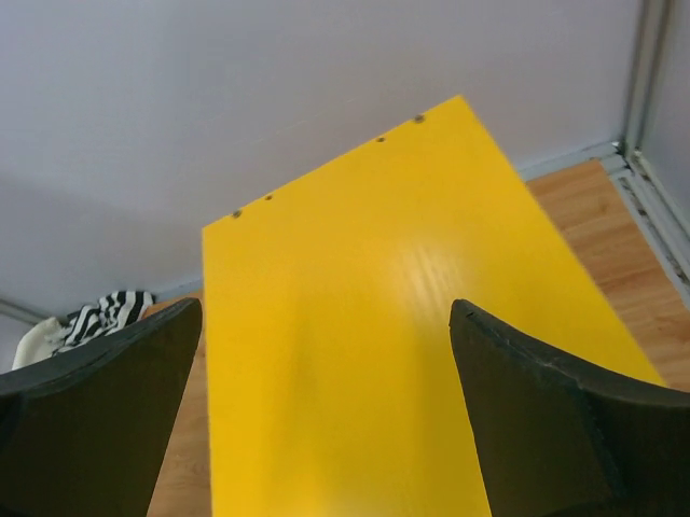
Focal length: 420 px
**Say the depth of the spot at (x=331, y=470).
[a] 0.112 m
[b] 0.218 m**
[b] 0.218 m

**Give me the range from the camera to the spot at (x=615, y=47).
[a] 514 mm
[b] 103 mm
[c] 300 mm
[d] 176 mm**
[a] 514 mm

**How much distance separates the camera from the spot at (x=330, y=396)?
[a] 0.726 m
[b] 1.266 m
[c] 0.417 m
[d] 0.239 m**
[d] 0.239 m

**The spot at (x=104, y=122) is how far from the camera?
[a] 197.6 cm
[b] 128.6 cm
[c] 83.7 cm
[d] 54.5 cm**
[d] 54.5 cm

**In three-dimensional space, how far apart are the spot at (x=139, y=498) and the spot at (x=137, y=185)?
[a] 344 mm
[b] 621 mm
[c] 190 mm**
[b] 621 mm

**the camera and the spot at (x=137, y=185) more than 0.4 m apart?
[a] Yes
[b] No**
[a] Yes

